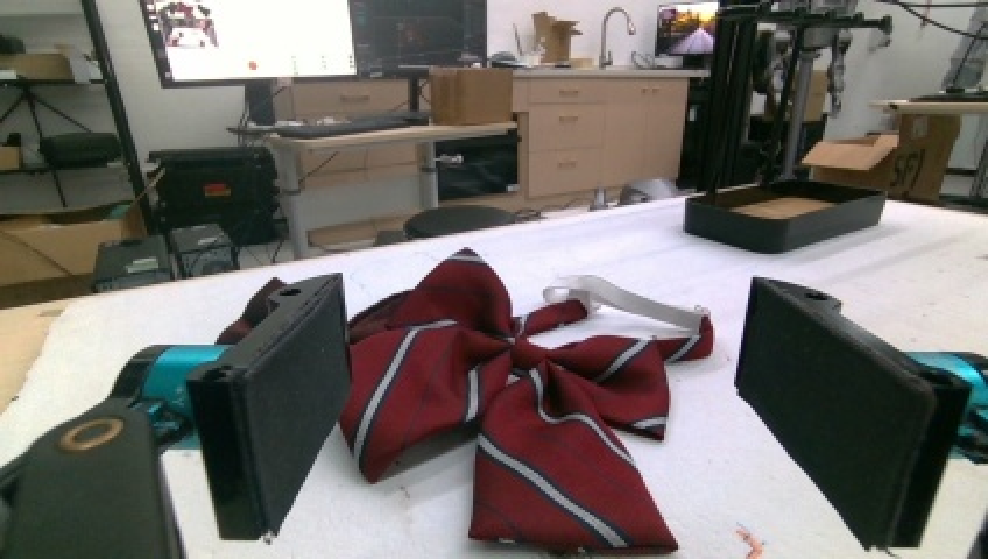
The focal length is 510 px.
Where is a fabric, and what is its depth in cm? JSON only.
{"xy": [450, 366], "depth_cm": 21.4}
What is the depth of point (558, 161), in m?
3.111
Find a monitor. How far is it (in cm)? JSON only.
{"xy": [224, 40], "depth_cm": 143.0}
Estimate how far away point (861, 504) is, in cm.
7.1
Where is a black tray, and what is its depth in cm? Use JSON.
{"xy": [760, 224], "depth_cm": 41.3}
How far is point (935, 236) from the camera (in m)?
0.456
